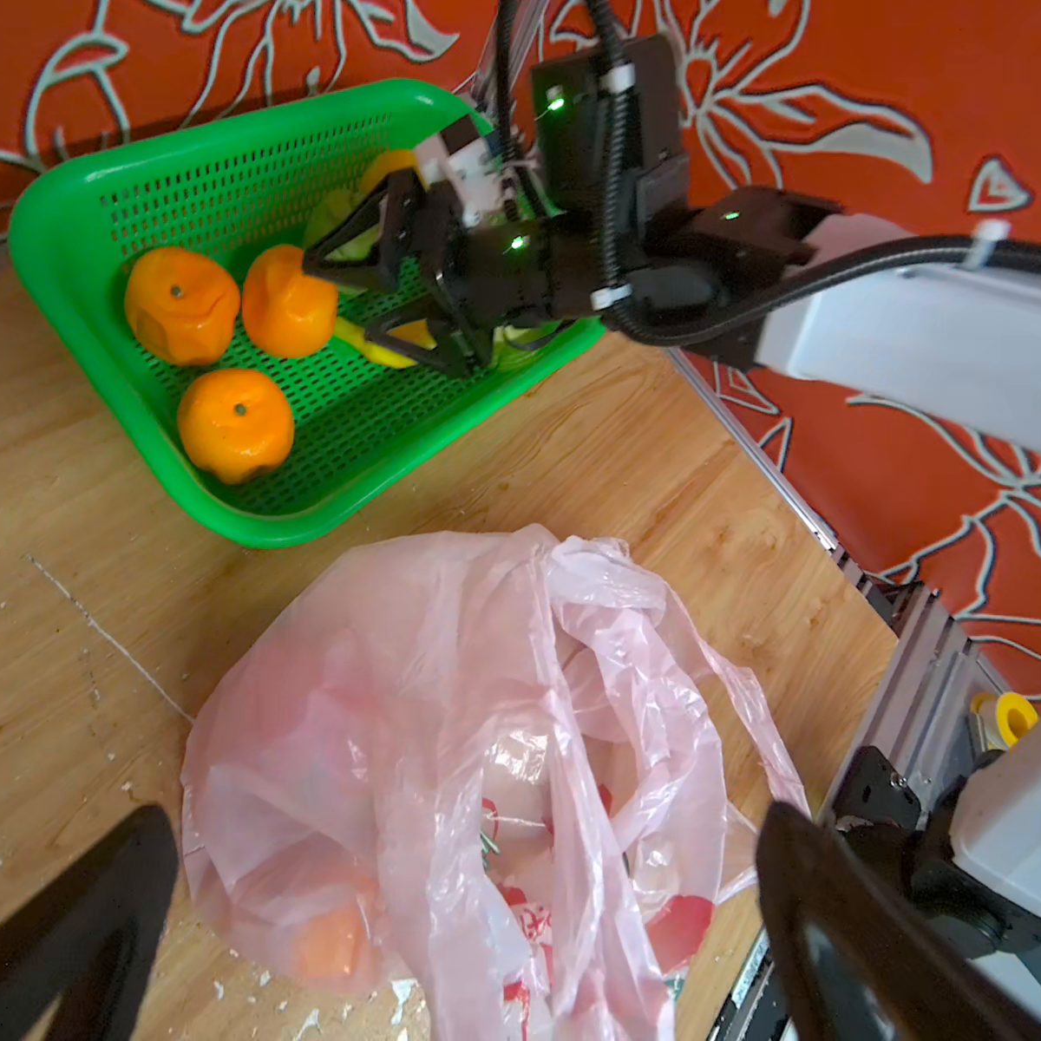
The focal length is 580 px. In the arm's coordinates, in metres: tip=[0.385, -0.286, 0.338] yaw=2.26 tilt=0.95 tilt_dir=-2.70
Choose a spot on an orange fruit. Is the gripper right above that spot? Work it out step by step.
Orange fruit: pixel (236, 424)
Going straight down, the gripper lands at: (312, 812)
Error right in the picture ≈ -0.062 m
Error up in the picture ≈ 0.211 m
Picture right, in the arm's axes = (cos(yaw), sin(yaw)) = (cos(2.26), sin(2.26)) = (-0.636, 0.772)
Picture up, in the arm's axes = (-sin(yaw), cos(yaw)) = (-0.772, -0.636)
Move = error right × picture right + error up × picture up = -0.062 × (-0.636, 0.772) + 0.211 × (-0.772, -0.636) = (-0.123, -0.182) m
Target = tip + move = (0.385, -0.286) + (-0.123, -0.182) = (0.262, -0.468) m
Distance to move = √((-0.123)² + (-0.182)²) = 0.220 m
Lined up (within 0.02 m)? 0.220 ≥ 0.02, so no
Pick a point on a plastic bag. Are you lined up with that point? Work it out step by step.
Plastic bag: pixel (456, 811)
Going straight down, the gripper lands at: (312, 812)
Error right in the picture ≈ 0.038 m
Error up in the picture ≈ 0.001 m
Picture right, in the arm's axes = (cos(yaw), sin(yaw)) = (cos(2.26), sin(2.26)) = (-0.636, 0.772)
Picture up, in the arm's axes = (-sin(yaw), cos(yaw)) = (-0.772, -0.636)
Move = error right × picture right + error up × picture up = 0.038 × (-0.636, 0.772) + 0.001 × (-0.772, -0.636) = (-0.025, 0.029) m
Target = tip + move = (0.385, -0.286) + (-0.025, 0.029) = (0.360, -0.257) m
Distance to move = √((-0.025)² + 0.029²) = 0.038 m
Lined up (within 0.02 m)? 0.038 ≥ 0.02, so no
